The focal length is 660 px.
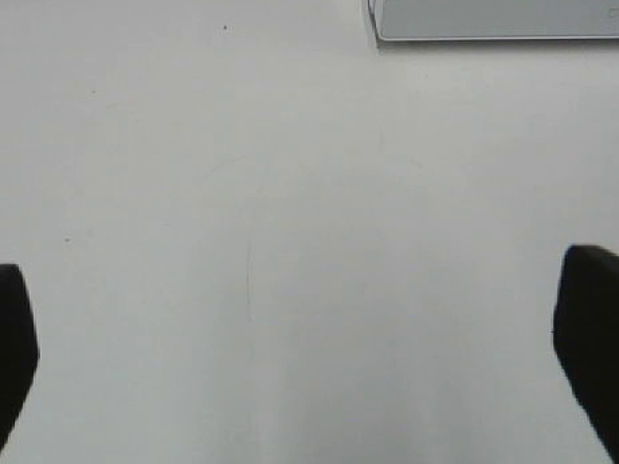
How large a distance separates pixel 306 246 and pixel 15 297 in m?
0.321

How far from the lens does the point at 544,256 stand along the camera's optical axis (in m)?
0.432

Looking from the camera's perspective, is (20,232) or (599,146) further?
(599,146)

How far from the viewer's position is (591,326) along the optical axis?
0.113m

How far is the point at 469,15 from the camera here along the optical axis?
1.672 ft

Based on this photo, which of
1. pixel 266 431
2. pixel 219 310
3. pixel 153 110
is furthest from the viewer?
pixel 153 110

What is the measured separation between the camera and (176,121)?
0.493 m

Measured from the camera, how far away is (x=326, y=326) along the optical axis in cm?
40.1

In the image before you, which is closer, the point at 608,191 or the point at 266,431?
the point at 266,431

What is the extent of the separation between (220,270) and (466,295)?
0.154 metres

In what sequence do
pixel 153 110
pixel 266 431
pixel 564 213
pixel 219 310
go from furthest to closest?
pixel 153 110, pixel 564 213, pixel 219 310, pixel 266 431

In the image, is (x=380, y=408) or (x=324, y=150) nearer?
(x=380, y=408)

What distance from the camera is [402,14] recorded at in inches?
19.76

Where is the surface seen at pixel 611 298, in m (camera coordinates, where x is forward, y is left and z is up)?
(0.106, -0.047, -0.010)

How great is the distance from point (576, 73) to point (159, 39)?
1.121 ft

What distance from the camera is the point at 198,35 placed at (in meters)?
0.548

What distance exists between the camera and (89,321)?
401 mm

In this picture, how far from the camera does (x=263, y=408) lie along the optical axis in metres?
0.374

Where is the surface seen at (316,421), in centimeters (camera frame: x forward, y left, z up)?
(37.0, -0.3, -10.2)

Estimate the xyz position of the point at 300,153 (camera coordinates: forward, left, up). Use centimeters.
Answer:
(47.7, 0.7, 5.7)

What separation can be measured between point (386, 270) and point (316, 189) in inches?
3.05

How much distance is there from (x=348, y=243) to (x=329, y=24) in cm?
22.3

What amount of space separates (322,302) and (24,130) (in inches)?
10.22
